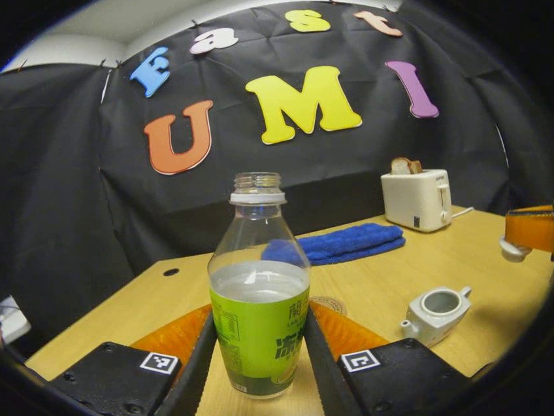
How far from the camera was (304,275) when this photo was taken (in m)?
0.103

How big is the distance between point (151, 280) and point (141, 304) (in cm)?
13.8

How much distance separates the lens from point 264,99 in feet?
1.949

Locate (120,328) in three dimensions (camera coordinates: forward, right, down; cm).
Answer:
(24.5, -28.9, 25.4)

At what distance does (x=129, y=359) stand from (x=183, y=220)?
2.140 feet

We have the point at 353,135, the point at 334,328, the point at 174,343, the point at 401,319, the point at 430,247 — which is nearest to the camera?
the point at 174,343

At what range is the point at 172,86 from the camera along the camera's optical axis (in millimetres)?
622

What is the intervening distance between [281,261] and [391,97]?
0.794 meters

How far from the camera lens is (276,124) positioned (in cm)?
60.2

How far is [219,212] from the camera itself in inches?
25.10

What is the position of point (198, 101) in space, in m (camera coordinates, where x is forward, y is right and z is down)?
(0.622, -0.267, -0.438)

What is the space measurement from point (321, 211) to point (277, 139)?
0.921ft

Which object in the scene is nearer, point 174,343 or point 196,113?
point 174,343

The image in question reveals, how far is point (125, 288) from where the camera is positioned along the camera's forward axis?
0.432 metres

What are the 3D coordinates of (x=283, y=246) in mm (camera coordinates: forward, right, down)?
(103, 4, 22)

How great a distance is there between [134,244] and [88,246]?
0.631 feet

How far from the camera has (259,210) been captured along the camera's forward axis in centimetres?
10.3

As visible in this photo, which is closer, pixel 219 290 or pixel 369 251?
pixel 219 290

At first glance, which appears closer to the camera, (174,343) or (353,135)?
(174,343)

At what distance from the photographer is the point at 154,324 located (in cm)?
26.6

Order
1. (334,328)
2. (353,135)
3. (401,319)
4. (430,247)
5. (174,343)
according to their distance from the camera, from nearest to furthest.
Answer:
1. (174,343)
2. (334,328)
3. (401,319)
4. (430,247)
5. (353,135)

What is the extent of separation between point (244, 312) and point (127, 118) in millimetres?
922

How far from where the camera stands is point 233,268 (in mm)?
96
